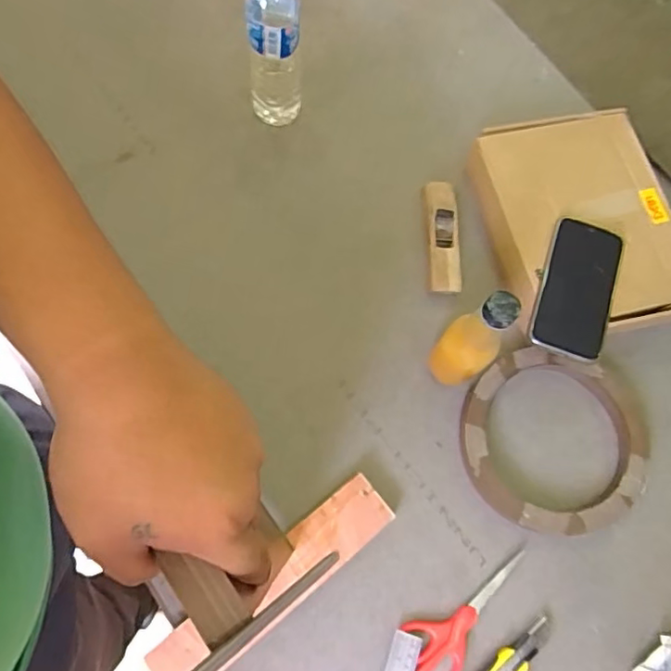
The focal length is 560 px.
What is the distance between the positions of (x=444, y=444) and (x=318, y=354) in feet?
0.56

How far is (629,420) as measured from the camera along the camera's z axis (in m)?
0.63

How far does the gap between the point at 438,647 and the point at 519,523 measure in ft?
0.49

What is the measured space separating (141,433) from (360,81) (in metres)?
0.65

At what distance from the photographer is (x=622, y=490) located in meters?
0.60

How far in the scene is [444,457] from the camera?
24.22 inches

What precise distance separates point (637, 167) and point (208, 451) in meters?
0.65

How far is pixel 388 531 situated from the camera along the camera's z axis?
0.60m

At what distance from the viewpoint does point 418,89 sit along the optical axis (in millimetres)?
752

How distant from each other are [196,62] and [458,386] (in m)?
0.54

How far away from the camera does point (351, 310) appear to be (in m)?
0.66

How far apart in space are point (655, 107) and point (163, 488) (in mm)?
862

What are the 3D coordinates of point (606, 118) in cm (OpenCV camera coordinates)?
(33.1, -26.6, 68.7)

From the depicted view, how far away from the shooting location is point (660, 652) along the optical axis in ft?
1.86

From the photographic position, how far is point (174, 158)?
70.0 centimetres

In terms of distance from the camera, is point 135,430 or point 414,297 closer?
point 135,430

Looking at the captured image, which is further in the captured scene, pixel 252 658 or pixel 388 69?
pixel 388 69

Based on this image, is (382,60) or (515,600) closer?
(515,600)

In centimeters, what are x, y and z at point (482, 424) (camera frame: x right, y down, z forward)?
(16.3, 9.8, 62.5)

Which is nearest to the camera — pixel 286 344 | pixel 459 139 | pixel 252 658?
pixel 252 658

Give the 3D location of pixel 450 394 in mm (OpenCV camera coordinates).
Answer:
(129, 66, 627)

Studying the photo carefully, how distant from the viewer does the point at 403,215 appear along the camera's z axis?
68.7cm

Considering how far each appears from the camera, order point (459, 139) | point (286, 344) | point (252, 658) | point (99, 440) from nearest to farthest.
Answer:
point (99, 440) < point (252, 658) < point (286, 344) < point (459, 139)
